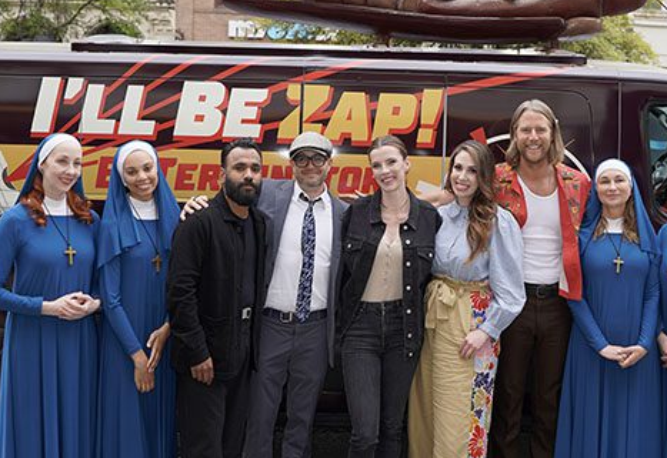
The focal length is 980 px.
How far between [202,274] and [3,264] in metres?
0.79

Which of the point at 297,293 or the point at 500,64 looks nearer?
the point at 297,293

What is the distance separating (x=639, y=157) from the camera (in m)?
5.15

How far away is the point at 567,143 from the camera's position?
16.9ft

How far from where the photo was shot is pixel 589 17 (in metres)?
6.71

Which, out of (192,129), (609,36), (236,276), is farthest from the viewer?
(609,36)

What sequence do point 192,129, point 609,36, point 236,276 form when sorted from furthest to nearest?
point 609,36
point 192,129
point 236,276

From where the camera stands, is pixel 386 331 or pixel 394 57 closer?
pixel 386 331

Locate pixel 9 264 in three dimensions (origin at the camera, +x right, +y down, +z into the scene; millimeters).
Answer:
(-1315, 144, 4122)

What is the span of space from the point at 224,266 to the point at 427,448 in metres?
1.40

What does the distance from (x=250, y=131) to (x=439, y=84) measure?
102 cm

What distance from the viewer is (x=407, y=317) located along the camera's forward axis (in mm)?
4395

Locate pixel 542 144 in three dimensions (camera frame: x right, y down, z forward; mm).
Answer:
(953, -386, 4444)

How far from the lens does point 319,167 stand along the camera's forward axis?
442cm

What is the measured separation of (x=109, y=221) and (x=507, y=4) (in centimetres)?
354

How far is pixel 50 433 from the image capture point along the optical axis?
4.19 m

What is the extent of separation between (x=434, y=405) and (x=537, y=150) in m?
1.28

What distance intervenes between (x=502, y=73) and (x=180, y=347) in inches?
88.4

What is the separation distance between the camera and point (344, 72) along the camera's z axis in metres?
5.18

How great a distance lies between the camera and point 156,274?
433cm

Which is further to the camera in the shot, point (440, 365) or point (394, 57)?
point (394, 57)

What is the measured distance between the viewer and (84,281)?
13.8ft

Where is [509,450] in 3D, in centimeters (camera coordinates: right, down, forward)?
(84, 106, 469)
